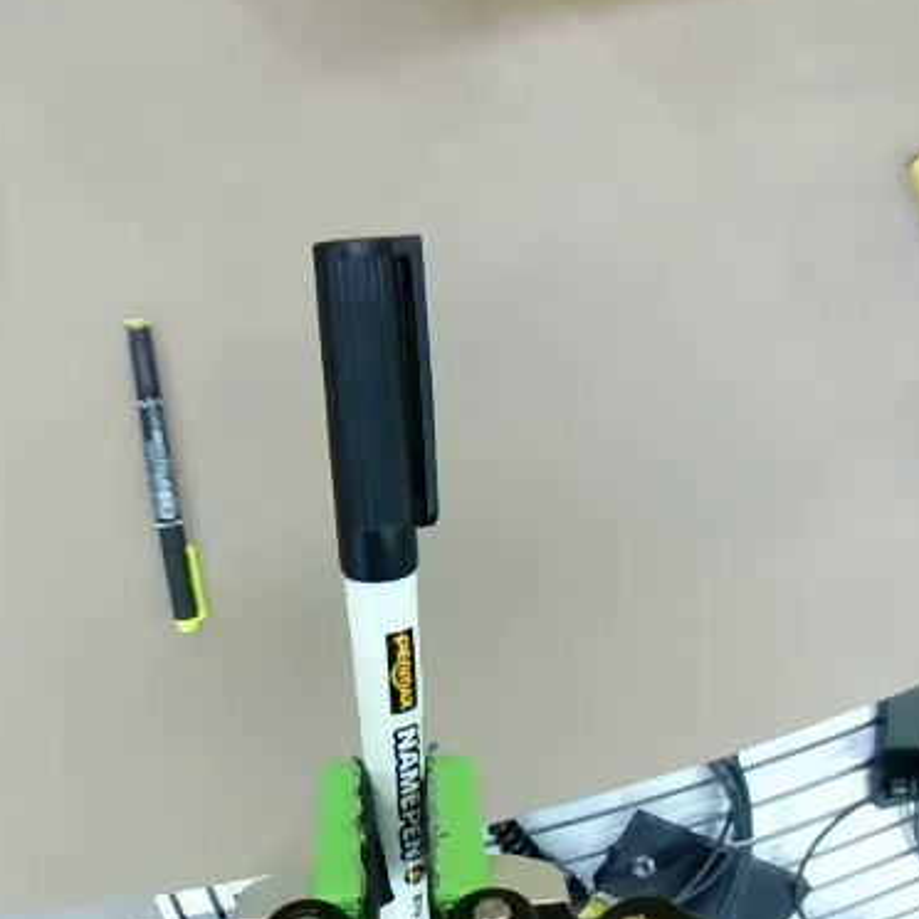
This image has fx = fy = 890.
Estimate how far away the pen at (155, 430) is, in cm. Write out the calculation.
True size: about 13.8 cm
Endpoints: (134, 321), (194, 631)
Apparent size = sqrt((194 - 134)^2 + (631 - 321)^2) = 316 px
Distance = focal length * true size / apparent size = 890 * 13.8 / 316 = 38.9 cm
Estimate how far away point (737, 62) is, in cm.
30.6
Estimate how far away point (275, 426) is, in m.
0.37
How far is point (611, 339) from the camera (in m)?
0.35
